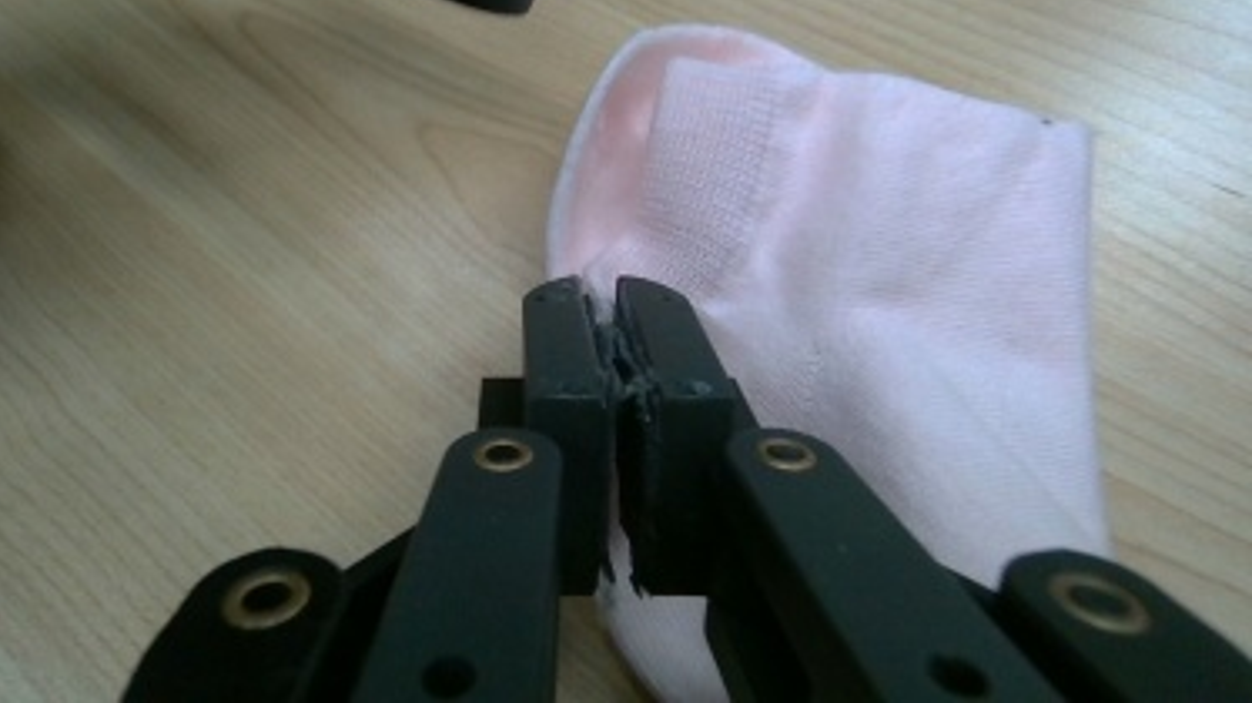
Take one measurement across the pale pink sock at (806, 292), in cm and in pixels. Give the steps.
Real size ≈ 7.5 cm
Edge pixels: (551, 222), (1090, 370)
Size in pixels = sqrt((1090 - 551)^2 + (370 - 222)^2) = 559 px
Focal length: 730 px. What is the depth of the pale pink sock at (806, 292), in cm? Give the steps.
Depth = focal length * real size / size in pixels = 730 * 7.5 / 559 = 9.8 cm
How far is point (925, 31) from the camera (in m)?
0.157
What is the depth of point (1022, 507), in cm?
8.3
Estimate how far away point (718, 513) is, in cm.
7.5
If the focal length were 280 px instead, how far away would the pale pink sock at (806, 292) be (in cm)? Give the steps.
Depth = focal length * real size / size in pixels = 280 * 7.5 / 559 = 3.8 cm
